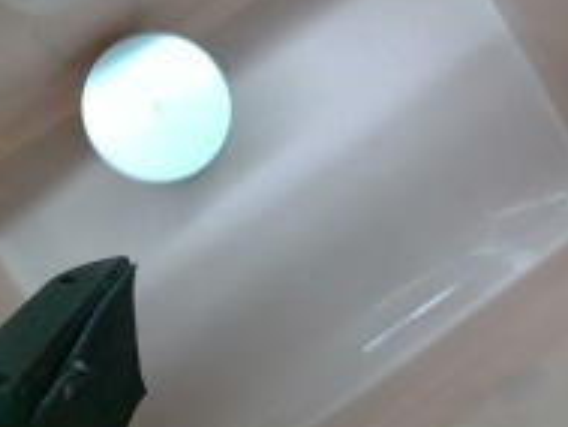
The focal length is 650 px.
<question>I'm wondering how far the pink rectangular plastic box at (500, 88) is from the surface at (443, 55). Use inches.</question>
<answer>1.0 in</answer>
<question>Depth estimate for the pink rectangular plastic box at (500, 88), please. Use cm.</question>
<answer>25.3 cm</answer>
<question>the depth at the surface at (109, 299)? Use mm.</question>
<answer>89 mm</answer>
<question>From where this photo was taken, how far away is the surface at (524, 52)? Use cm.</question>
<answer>25.3 cm</answer>
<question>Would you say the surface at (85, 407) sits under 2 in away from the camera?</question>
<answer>no</answer>
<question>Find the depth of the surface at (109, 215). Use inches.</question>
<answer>9.1 in</answer>
